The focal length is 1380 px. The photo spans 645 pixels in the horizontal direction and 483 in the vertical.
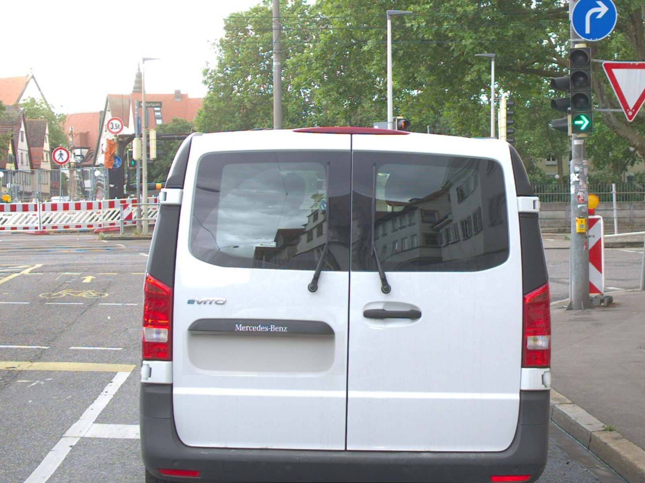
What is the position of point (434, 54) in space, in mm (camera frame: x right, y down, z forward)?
(3890, -6476, 47948)

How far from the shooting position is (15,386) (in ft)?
36.2

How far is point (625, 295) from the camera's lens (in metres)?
20.6

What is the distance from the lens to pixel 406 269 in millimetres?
5840

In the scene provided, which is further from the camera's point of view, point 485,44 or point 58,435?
point 485,44

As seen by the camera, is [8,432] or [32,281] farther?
[32,281]

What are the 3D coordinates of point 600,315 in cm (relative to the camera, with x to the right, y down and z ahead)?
(344, 91, 1709)

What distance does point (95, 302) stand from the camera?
1830 cm

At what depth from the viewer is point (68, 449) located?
843 centimetres

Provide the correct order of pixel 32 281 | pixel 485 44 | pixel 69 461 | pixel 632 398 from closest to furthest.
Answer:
pixel 69 461 → pixel 632 398 → pixel 32 281 → pixel 485 44

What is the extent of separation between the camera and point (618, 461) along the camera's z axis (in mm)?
8059

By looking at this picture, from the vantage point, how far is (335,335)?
228 inches

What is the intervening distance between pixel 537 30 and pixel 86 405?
110 feet

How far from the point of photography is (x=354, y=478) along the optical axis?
5705 millimetres

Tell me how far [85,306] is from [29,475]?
10136 mm

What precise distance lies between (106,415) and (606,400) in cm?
360

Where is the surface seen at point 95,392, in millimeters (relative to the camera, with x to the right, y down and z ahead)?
(-1766, 1166, 10763)

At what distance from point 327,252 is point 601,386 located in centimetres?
545

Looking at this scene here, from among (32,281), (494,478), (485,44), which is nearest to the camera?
(494,478)

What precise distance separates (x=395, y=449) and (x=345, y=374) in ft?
1.26

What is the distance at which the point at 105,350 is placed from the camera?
43.8ft

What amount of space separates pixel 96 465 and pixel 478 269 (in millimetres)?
3284
